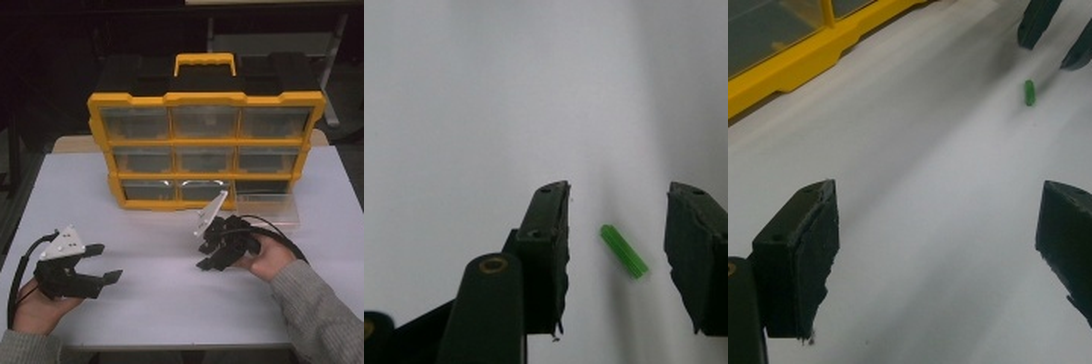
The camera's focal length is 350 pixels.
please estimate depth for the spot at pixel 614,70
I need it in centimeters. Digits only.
16.5
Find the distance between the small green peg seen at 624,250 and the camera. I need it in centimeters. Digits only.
14.0
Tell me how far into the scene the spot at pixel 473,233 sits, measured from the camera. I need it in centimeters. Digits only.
15.6
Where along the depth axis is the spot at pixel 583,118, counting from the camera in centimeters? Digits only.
16.2
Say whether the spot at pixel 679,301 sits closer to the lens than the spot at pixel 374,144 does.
yes
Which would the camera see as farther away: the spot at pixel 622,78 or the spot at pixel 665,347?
spot at pixel 622,78
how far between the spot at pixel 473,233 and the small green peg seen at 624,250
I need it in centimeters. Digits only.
6.6
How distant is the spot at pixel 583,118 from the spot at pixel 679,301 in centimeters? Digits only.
9.2
